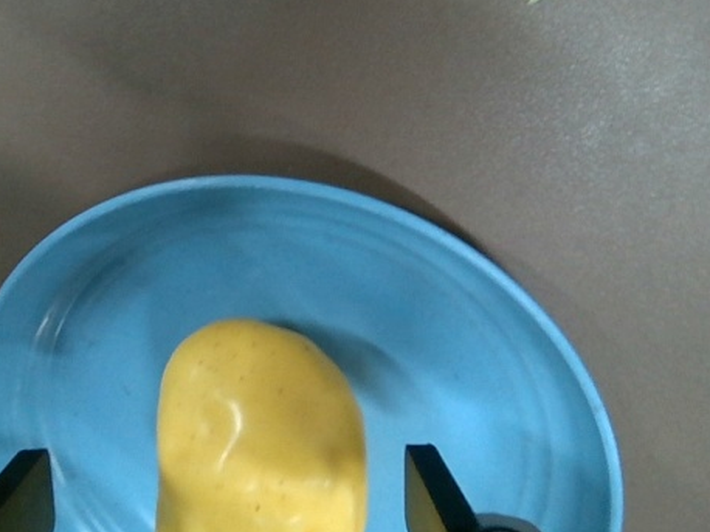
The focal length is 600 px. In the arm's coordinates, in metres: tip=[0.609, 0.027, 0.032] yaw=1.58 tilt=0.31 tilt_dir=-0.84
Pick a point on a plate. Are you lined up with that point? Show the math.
Plate: at (456, 363)
Going straight down, the gripper lands at: (229, 459)
Gap right in the image ≈ 0.060 m
Gap up in the image ≈ 0.018 m
Image right, in the arm's axes = (cos(yaw), sin(yaw)) = (cos(1.58), sin(1.58)) = (-0.009, 1.000)
Image up, in the arm's axes = (-sin(yaw), cos(yaw)) = (-1.000, -0.009)
Move = gap right × image right + gap up × image up = 0.060 × (-0.009, 1.000) + 0.018 × (-1.000, -0.009) = (-0.019, 0.060) m
New position = tip + move = (0.609, 0.027) + (-0.019, 0.060) = (0.590, 0.087) m
Distance to move = √((-0.019)² + 0.060²) = 0.063 m
Lined up (within 0.02 m)? 0.063 ≥ 0.02, so no
